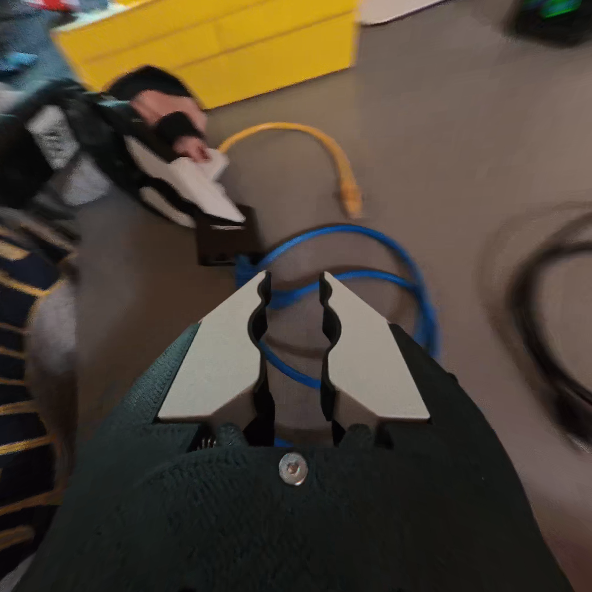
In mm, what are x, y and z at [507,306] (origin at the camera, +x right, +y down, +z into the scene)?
(157, 7, 184)

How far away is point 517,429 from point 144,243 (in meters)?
0.351

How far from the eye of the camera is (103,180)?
283 millimetres

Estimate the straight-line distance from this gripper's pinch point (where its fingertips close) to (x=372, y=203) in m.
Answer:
0.127

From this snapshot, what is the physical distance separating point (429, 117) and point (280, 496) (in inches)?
12.76

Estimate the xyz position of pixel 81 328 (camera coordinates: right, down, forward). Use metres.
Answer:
(-0.209, 0.032, 0.242)

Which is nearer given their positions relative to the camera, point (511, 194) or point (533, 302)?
point (533, 302)

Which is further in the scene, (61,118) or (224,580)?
(61,118)

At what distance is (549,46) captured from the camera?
24.7 centimetres

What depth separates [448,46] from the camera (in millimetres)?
271

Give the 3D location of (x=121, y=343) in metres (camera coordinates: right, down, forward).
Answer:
(-0.162, 0.044, 0.230)

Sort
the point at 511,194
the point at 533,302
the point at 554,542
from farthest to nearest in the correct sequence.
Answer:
the point at 511,194 > the point at 533,302 > the point at 554,542

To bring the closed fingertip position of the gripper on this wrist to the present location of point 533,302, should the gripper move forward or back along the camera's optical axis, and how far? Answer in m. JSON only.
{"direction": "forward", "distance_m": 0.027}

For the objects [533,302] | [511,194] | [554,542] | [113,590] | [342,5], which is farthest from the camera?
[342,5]

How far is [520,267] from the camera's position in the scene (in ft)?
0.625

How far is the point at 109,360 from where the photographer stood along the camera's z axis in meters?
0.226

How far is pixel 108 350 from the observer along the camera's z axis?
230mm

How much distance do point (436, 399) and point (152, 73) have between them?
298 mm

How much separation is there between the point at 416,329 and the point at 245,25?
0.313 m

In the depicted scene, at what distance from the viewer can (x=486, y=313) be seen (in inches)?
7.29

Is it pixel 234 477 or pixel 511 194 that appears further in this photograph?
pixel 511 194

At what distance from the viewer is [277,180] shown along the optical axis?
0.258m

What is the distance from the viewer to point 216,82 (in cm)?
27.6

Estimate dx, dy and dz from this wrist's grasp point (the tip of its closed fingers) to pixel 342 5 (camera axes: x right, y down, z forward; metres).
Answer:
(0.043, -0.256, 0.076)

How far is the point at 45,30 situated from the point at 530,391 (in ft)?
11.127

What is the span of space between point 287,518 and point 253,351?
46 mm

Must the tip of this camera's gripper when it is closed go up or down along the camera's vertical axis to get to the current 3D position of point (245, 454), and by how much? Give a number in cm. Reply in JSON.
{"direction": "down", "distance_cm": 4.7}
